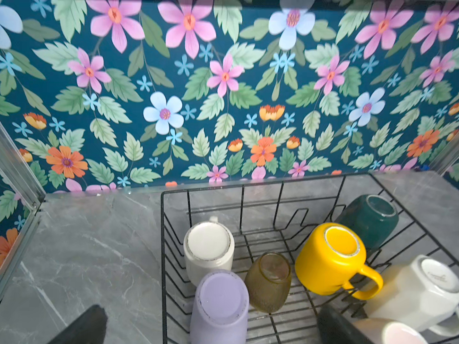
> If the robot pushed the lilac tumbler sideways toward the white mug, would it push to the left or right, as seen by the camera?
Right.
> A curtain drawn sideways across the camera's view hides the white mug sooner than the lilac tumbler. Was it drawn from the left or right?
Right.
